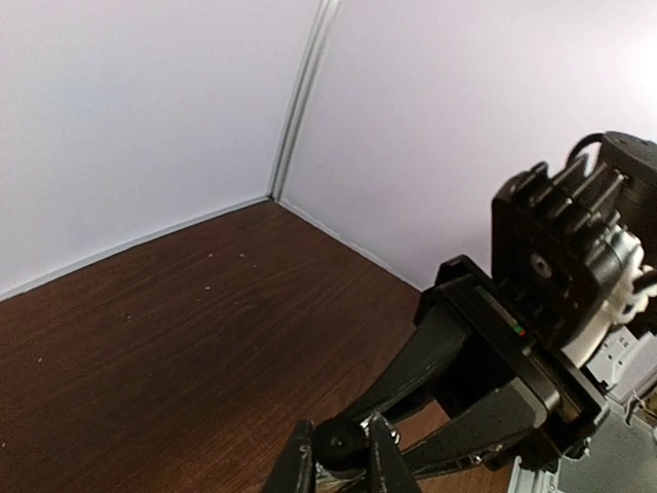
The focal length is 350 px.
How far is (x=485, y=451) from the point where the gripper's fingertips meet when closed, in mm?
55

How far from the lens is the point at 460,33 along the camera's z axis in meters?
0.528

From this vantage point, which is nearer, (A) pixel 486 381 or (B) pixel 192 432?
(A) pixel 486 381

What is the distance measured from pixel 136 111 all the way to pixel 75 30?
0.169 m

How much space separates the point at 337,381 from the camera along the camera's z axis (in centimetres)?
45.4

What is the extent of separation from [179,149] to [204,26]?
0.737 feet

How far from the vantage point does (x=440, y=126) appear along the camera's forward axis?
615 millimetres

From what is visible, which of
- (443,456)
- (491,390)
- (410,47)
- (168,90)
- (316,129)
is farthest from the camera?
(316,129)

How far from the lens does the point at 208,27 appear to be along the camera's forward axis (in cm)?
46.3

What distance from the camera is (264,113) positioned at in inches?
27.56

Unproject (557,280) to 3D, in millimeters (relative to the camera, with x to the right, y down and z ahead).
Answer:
(52, 6, 70)

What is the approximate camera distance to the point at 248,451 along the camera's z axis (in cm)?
33.4

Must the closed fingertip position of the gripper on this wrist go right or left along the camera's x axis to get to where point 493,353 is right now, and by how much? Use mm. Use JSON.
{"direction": "right", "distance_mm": 58}

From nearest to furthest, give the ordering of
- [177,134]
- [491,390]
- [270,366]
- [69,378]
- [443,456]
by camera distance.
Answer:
[443,456] → [491,390] → [69,378] → [270,366] → [177,134]

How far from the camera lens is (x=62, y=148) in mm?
366

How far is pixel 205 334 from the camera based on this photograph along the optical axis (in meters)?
0.448

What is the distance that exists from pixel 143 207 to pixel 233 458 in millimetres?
455

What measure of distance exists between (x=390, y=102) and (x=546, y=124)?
1.018ft

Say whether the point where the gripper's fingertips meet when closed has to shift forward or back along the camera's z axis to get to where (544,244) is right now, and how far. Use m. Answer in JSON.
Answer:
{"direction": "back", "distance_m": 0.025}

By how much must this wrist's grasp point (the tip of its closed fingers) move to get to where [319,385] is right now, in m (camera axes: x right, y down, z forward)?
(-0.025, 0.119, 0.347)

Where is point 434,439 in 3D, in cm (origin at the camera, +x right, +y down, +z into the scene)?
(3.3, 6.3, 10.5)

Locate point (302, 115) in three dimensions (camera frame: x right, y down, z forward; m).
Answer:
(-0.084, -0.334, 0.770)

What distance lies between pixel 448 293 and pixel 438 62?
600 millimetres

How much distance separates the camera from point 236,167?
0.719m

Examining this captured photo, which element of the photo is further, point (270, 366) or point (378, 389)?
point (270, 366)

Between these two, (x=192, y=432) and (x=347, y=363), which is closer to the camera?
(x=192, y=432)

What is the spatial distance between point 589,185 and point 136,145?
23.20 inches
